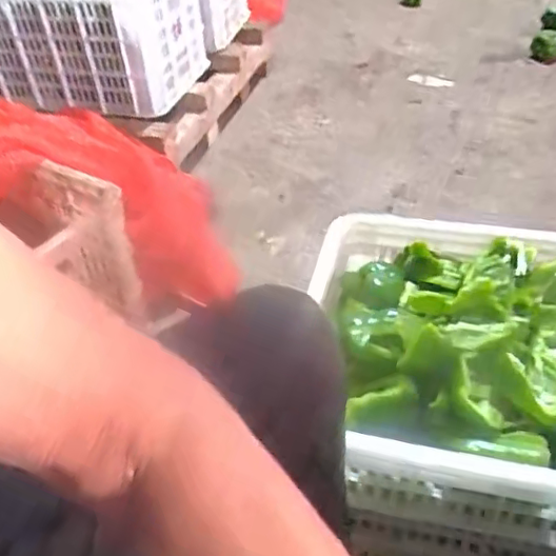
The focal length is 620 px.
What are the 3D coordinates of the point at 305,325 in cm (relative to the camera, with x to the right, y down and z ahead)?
(2.3, 3.9, 49.6)

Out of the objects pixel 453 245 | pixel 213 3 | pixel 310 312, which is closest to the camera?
pixel 310 312

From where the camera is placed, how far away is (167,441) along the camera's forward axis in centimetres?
26.2

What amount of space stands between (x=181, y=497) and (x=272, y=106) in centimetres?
145.6

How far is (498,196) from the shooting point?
136.5 centimetres

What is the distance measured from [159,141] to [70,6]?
29.7 cm

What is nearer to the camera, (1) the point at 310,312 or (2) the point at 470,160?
(1) the point at 310,312

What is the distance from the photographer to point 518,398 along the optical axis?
616 mm

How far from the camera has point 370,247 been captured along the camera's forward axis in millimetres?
833

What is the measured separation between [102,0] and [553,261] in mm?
949

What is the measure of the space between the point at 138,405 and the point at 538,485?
40.7cm

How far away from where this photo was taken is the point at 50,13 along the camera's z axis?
1230 mm

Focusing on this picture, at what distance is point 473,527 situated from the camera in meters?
0.612

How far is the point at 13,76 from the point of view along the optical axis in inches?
52.19

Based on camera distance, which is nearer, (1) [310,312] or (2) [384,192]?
(1) [310,312]

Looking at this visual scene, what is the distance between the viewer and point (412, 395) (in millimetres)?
633

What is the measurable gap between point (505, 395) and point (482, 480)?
115 mm

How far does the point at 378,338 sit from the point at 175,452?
1.386 ft

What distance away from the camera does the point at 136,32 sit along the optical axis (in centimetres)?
123.0

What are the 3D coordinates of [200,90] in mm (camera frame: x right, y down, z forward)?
(-180, -437, 1451)

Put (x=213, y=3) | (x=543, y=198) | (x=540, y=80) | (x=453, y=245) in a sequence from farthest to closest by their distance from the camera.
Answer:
(x=540, y=80) → (x=213, y=3) → (x=543, y=198) → (x=453, y=245)

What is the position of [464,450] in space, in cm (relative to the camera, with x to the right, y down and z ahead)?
(17.1, 15.8, 56.0)

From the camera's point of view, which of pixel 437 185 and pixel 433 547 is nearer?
pixel 433 547
